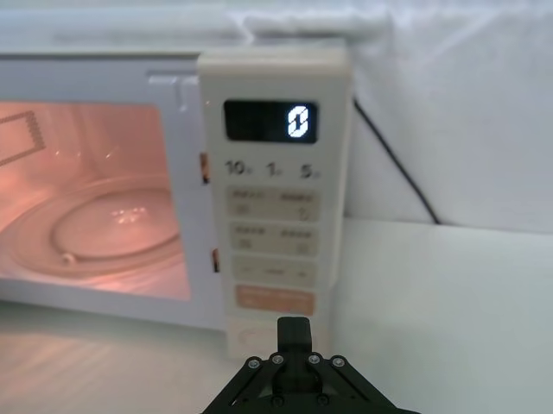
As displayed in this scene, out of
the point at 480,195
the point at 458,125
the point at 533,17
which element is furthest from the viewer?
the point at 480,195

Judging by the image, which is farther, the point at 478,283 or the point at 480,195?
the point at 480,195

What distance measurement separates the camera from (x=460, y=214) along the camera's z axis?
0.329m

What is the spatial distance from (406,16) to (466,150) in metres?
0.123

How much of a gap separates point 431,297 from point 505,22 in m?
0.213

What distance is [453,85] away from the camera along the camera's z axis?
27.5cm

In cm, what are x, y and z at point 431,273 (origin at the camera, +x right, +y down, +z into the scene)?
(13.3, 5.5, 29.0)

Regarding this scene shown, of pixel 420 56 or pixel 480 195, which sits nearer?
pixel 420 56

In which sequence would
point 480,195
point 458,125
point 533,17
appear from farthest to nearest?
point 480,195 → point 458,125 → point 533,17

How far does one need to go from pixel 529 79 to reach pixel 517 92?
0.011m

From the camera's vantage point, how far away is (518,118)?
275 mm

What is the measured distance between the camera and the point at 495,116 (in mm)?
278

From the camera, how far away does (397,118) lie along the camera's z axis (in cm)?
29.8

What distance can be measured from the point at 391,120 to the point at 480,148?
0.080 metres

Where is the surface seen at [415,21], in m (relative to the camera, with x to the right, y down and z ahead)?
(0.107, -0.144, 0.258)

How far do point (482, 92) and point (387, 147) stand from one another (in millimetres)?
84

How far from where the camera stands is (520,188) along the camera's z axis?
30.1 cm

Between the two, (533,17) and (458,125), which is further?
(458,125)

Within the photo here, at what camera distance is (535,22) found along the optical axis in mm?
243

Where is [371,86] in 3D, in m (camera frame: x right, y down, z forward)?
(0.081, -0.104, 0.288)

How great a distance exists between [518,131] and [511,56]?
0.200ft

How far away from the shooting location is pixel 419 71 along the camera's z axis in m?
0.275

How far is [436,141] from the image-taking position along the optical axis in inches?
11.80
